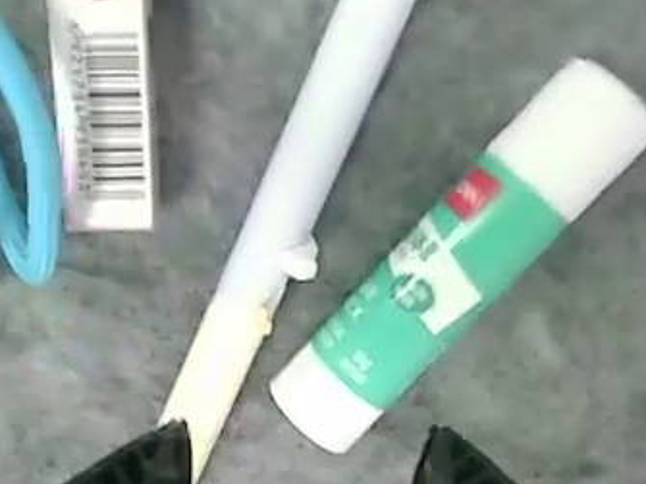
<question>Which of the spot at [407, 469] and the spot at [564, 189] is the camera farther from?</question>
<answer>My answer is the spot at [407, 469].</answer>
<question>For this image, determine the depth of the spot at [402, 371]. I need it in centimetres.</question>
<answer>It's roughly 16 cm from the lens.</answer>
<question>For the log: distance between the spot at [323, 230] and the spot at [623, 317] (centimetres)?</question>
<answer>Approximately 6 cm.</answer>
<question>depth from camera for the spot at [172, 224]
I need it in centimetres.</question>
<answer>I'd estimate 17 cm.</answer>
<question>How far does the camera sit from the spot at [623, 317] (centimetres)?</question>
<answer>Around 17 cm.</answer>
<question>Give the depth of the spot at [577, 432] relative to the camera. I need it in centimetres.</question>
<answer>Approximately 18 cm.</answer>
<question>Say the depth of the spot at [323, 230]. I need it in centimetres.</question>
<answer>That's 17 cm.</answer>
